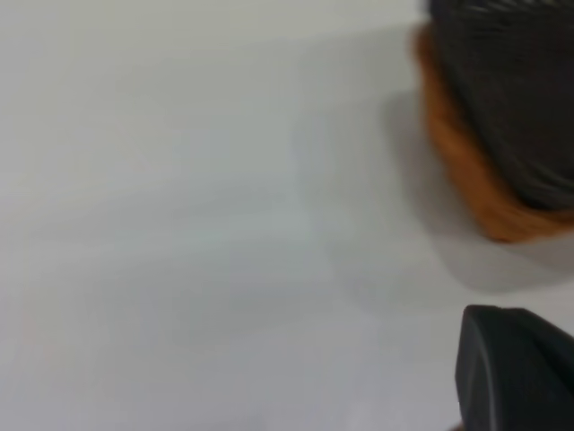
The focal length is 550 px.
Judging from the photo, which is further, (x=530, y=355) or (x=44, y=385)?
(x=44, y=385)

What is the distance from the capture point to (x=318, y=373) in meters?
0.386

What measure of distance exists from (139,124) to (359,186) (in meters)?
0.199

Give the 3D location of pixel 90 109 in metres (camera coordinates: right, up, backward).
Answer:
(-0.178, 0.100, -0.487)

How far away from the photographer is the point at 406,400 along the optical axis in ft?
1.258

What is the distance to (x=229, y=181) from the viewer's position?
45.9 cm

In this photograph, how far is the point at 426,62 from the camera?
0.447m

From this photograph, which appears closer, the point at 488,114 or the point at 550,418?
the point at 550,418

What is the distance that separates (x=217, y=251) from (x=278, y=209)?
0.202 ft

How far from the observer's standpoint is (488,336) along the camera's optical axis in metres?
0.110

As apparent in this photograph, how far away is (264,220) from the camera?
1.454 feet

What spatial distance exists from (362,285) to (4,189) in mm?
294

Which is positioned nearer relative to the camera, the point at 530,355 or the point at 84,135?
the point at 530,355

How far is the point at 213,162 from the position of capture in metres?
0.468

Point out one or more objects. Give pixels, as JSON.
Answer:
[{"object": "black basket", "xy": [511, 81]}, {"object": "brown basket", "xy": [466, 171]}]

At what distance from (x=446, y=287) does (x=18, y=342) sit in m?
0.313

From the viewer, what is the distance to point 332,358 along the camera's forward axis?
1.286 ft

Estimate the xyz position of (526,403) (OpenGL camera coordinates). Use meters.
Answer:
(0.037, -0.029, -0.088)
